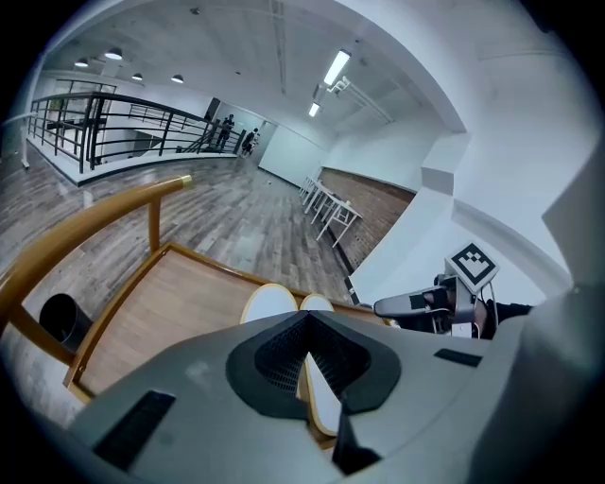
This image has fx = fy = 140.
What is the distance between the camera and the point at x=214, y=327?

0.18 metres.

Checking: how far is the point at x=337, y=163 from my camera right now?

4.22 metres.

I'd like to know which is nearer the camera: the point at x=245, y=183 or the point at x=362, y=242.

The point at x=362, y=242.

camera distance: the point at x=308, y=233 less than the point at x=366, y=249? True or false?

False.

